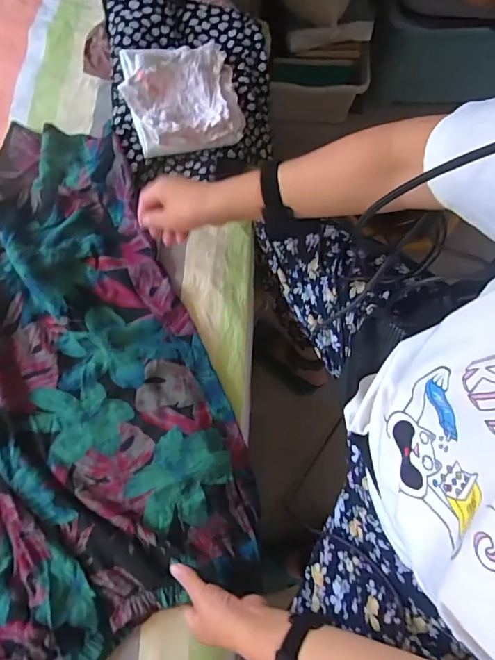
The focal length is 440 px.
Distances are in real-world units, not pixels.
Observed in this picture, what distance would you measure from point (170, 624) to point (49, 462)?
0.901ft

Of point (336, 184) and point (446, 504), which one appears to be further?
point (336, 184)

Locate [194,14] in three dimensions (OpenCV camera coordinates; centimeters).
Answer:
(-8.7, -51.4, 71.3)

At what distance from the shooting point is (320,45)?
3.470 feet

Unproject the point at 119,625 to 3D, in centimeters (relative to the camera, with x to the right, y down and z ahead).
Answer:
(-15.7, 36.3, 53.7)

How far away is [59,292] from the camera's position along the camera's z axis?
0.641 metres

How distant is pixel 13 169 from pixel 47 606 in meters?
0.626

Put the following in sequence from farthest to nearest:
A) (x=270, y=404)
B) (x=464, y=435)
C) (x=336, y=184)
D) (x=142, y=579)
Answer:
1. (x=270, y=404)
2. (x=142, y=579)
3. (x=336, y=184)
4. (x=464, y=435)

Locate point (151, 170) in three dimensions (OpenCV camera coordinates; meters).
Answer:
(-0.145, -0.242, 0.665)

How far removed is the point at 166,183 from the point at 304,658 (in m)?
0.533

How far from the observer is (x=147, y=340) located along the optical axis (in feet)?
2.067

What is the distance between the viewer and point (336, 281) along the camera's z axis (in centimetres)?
61.6

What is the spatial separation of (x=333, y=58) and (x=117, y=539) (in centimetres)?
114.4

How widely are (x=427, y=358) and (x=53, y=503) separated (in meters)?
0.496

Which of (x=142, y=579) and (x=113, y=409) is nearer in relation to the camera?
(x=142, y=579)

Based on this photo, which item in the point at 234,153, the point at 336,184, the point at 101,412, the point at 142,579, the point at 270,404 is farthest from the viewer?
the point at 270,404

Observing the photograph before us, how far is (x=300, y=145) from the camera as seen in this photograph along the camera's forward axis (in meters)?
1.386

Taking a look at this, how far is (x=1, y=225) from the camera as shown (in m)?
0.652

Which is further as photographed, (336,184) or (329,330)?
(329,330)

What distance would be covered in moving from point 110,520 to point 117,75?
663mm

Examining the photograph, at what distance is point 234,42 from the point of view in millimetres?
715

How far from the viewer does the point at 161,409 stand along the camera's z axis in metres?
0.620

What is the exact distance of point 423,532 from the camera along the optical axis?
1.187ft
